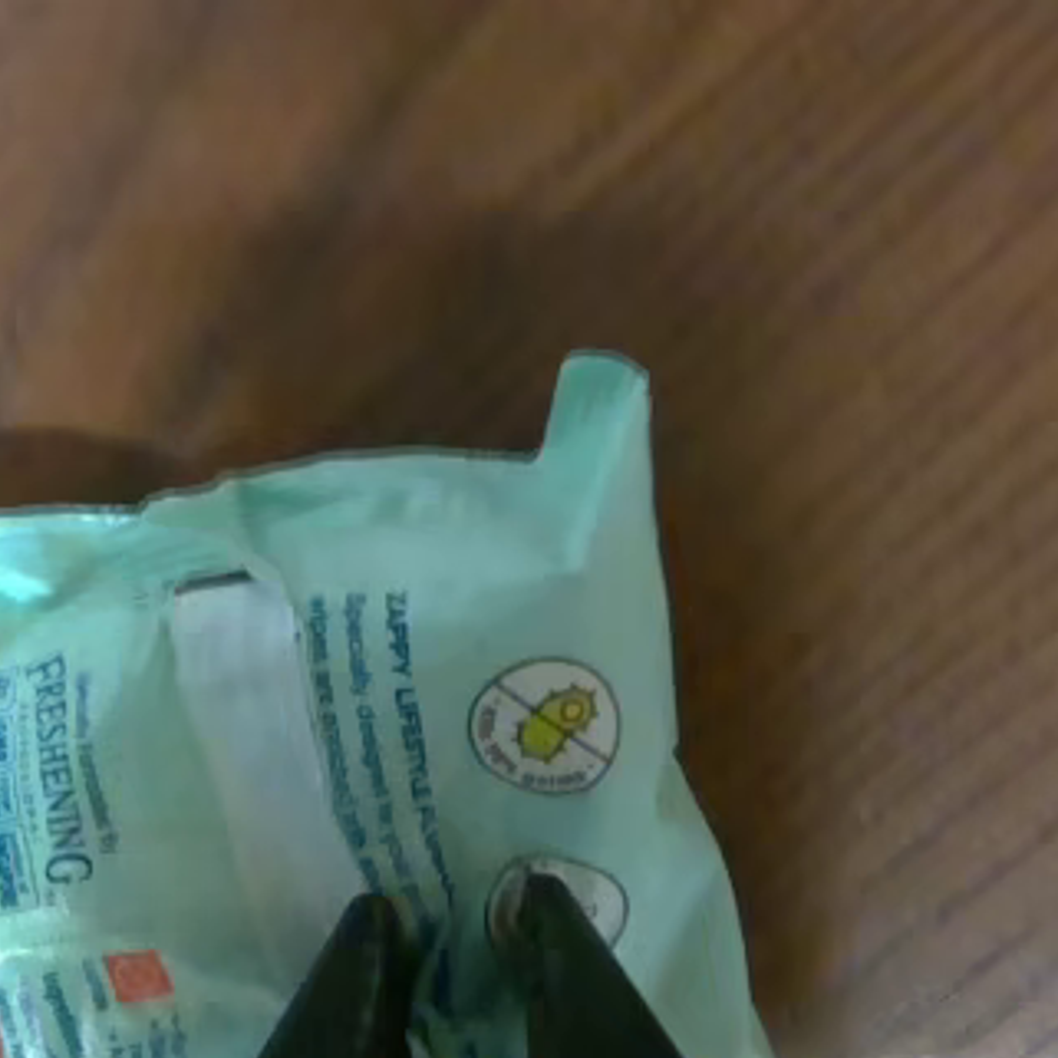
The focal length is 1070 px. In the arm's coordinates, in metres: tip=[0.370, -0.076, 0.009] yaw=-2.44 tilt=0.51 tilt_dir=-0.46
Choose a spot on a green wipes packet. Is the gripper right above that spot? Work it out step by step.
Green wipes packet: pixel (288, 687)
Spot straight below the gripper: (428, 979)
Offset right in the picture ≈ -0.012 m
Offset up in the picture ≈ 0.026 m
Picture right, in the arm's axes = (cos(yaw), sin(yaw)) = (cos(-2.44), sin(-2.44)) = (-0.764, -0.645)
Picture up, in the arm's axes = (-sin(yaw), cos(yaw)) = (0.645, -0.764)
Move = offset right × picture right + offset up × picture up = -0.012 × (-0.764, -0.645) + 0.026 × (0.645, -0.764) = (0.026, -0.012) m
Goal = tip + move = (0.370, -0.076) + (0.026, -0.012) = (0.396, -0.088) m
Length of the move = √(0.026² + (-0.012)²) = 0.029 m
Lined up (within 0.02 m)? 0.029 ≥ 0.02, so no
